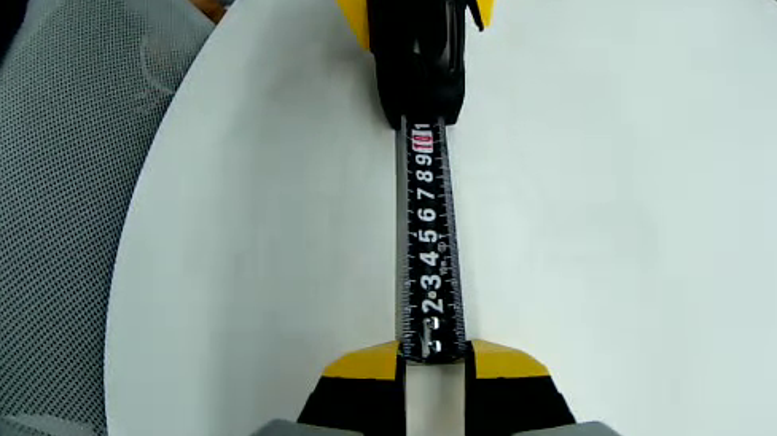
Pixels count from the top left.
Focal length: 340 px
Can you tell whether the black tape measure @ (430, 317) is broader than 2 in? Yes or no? no
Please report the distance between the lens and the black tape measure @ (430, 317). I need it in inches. about 4.8 in
